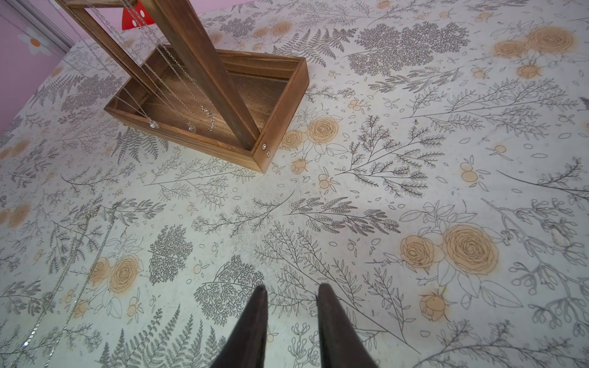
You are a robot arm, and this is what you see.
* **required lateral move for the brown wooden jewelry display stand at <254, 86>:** left
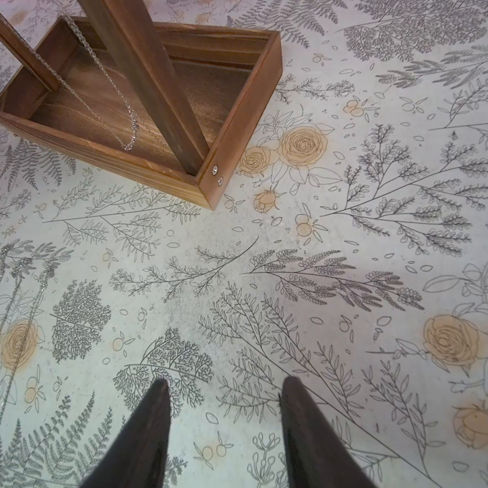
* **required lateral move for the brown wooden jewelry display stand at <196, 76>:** left
